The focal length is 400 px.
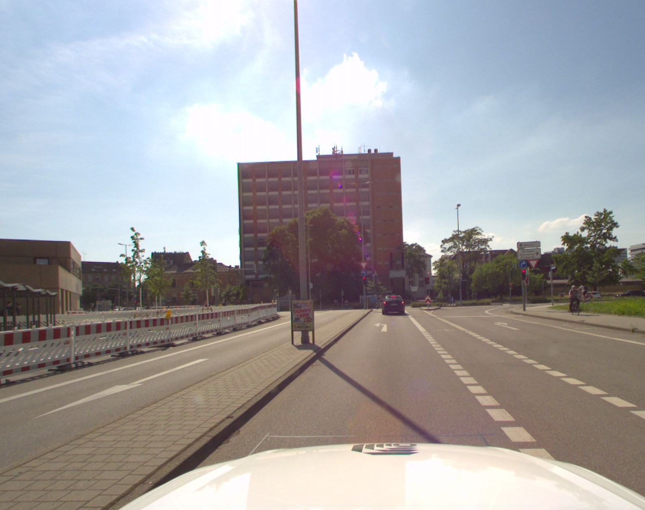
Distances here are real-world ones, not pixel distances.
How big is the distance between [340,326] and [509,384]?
37.9 ft

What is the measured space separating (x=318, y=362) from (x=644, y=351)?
8190mm

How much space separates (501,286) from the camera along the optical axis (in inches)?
2899

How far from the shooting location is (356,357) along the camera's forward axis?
31.0 ft

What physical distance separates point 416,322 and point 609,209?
6428cm

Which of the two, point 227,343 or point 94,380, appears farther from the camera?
point 227,343

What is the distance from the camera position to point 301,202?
12164 mm

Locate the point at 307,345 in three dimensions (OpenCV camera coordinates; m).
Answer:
(-0.37, 2.51, 11.13)

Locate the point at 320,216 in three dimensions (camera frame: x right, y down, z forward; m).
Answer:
(0.20, -7.27, 78.86)

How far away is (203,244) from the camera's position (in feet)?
101

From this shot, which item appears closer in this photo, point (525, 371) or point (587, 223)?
point (525, 371)

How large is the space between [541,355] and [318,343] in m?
5.97

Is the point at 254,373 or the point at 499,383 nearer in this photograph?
the point at 499,383

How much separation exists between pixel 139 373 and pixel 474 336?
1030 centimetres

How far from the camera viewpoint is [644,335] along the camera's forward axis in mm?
11931

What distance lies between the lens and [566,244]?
6600cm

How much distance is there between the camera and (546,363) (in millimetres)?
7845

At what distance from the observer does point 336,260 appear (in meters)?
77.4

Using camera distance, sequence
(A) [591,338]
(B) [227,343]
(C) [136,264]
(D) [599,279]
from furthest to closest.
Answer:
(D) [599,279], (C) [136,264], (B) [227,343], (A) [591,338]

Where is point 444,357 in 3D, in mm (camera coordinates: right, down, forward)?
(2996, 2451, 9196)

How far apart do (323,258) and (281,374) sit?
235ft

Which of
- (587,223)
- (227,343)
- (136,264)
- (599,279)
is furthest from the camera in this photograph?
(587,223)

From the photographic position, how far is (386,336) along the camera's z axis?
45.9 feet
